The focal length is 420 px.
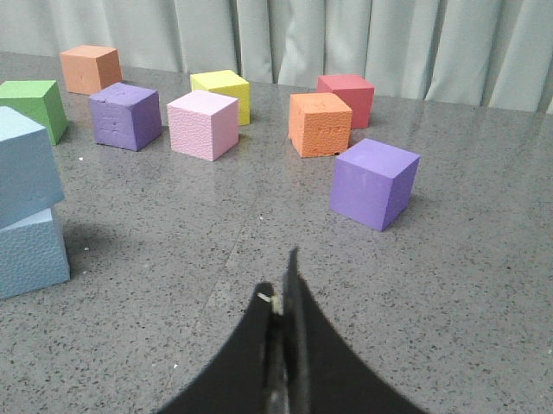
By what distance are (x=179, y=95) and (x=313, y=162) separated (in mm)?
291

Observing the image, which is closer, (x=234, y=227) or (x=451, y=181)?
(x=234, y=227)

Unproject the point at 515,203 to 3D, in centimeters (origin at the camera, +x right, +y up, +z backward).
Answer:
(25.9, -0.7, -46.0)

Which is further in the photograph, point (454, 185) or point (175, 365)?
point (454, 185)

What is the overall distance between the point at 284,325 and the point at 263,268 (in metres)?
0.260

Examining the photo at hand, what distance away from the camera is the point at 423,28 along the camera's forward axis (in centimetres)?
67.2

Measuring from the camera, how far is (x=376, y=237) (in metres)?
0.398

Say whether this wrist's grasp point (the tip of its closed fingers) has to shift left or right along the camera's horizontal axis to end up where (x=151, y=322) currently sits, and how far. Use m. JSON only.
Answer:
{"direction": "left", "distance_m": 0.090}

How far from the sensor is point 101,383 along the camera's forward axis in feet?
0.873

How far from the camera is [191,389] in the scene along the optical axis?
6.9 centimetres

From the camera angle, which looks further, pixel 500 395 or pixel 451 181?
pixel 451 181

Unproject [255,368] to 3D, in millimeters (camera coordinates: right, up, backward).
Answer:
(-3, -30, -74)

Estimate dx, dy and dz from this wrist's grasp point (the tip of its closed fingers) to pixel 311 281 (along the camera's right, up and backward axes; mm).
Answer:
(28, -37, -230)

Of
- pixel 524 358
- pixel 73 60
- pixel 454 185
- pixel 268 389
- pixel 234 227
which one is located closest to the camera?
pixel 268 389

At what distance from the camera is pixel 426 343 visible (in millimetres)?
301

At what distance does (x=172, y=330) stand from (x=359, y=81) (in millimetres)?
433

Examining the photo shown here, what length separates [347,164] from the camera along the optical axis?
396 millimetres

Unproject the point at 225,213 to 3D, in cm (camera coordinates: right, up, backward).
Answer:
(-4.8, -1.6, -42.1)

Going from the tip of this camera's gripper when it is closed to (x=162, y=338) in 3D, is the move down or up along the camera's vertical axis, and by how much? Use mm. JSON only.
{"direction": "down", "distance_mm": 66}

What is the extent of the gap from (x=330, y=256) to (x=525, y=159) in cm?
34.2

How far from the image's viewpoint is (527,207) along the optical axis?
1.490 ft

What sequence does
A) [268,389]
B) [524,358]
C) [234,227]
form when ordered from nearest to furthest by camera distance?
[268,389]
[524,358]
[234,227]

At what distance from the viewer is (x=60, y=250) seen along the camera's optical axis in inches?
12.67

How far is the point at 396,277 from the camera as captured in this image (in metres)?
0.355

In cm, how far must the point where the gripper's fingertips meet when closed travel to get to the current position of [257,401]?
5.2

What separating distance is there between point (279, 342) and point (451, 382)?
23.0cm

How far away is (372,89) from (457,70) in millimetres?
199
